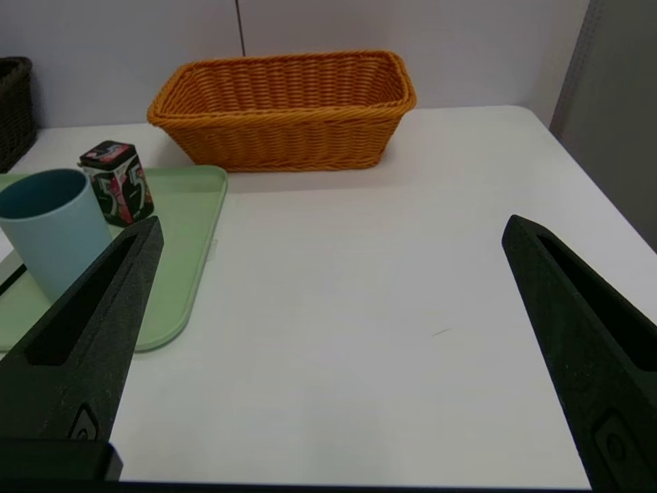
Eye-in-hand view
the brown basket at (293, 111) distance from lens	18.0 in
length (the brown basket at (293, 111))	10.8 in
